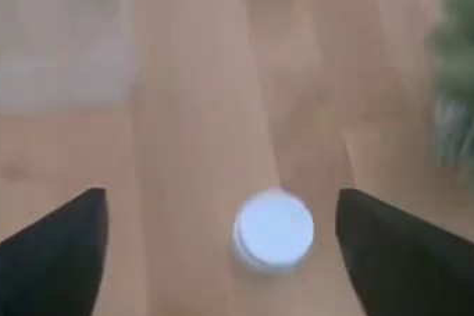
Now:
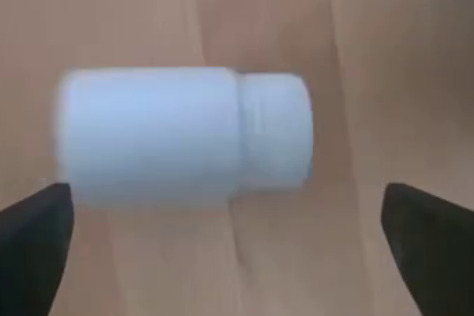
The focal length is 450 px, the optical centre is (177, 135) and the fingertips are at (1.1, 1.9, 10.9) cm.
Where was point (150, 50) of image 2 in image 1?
[247, 167]
